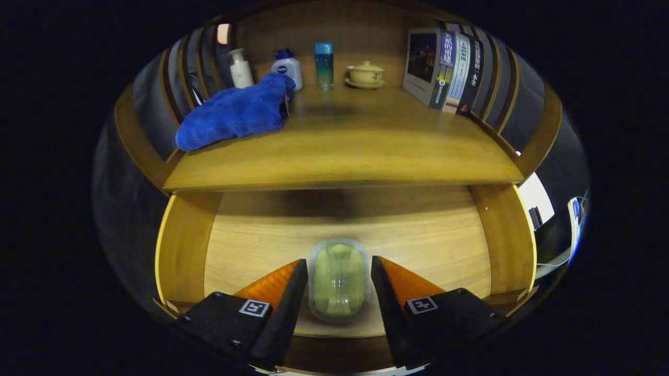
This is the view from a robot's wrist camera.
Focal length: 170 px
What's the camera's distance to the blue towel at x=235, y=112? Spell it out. fifteen centimetres
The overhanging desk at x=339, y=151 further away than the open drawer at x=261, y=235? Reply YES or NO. NO
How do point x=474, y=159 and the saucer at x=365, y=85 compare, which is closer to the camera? point x=474, y=159
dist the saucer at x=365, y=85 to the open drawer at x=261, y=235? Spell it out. thirty-nine centimetres
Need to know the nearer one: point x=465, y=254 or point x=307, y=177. point x=307, y=177
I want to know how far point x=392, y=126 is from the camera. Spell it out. twenty-one centimetres
